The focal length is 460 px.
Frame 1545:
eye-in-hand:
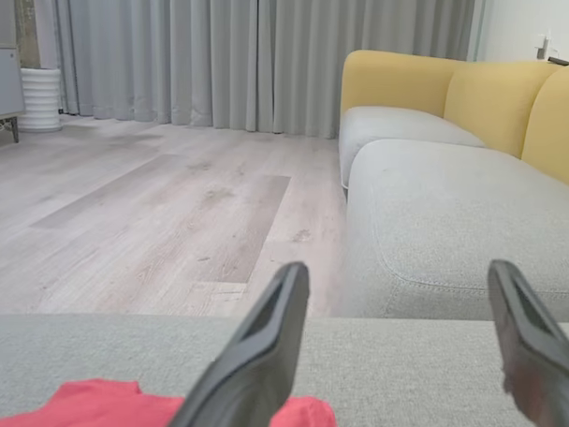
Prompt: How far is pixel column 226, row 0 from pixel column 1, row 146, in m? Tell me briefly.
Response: Approximately 1.74 m.

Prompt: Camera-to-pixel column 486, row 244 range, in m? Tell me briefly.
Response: Maybe 0.60 m.

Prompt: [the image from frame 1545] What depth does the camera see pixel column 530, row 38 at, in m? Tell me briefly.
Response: Depth: 2.20 m.

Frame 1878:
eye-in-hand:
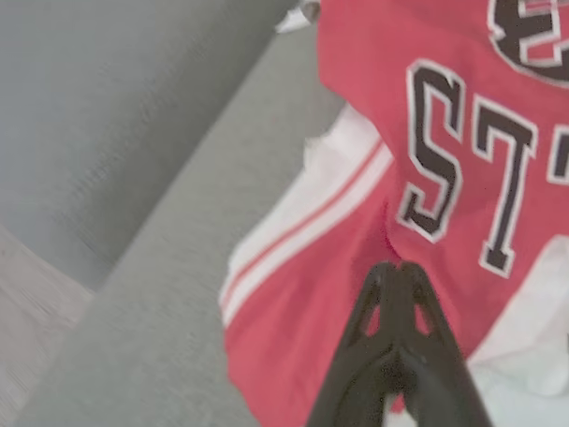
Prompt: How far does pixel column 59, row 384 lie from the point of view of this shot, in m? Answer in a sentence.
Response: That's 0.28 m.

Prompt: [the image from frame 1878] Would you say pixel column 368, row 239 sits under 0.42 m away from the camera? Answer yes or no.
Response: Yes

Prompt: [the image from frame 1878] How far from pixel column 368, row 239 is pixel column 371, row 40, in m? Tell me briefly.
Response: Around 0.08 m, point to point.

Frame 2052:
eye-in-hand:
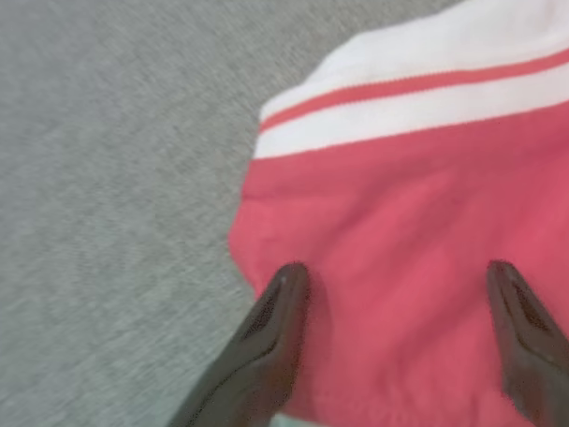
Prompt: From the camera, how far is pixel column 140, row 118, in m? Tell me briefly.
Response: 0.15 m, roughly.

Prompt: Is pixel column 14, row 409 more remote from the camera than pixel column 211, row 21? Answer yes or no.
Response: No

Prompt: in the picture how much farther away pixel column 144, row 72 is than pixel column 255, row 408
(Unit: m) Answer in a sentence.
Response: Pixel column 144, row 72 sits 0.08 m further back.

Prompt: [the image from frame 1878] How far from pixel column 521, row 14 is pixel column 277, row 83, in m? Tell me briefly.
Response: About 0.16 m apart.

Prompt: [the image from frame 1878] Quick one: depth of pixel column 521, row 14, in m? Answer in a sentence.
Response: The depth is 0.18 m.

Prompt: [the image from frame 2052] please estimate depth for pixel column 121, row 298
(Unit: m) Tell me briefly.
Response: Somewhere near 0.14 m.

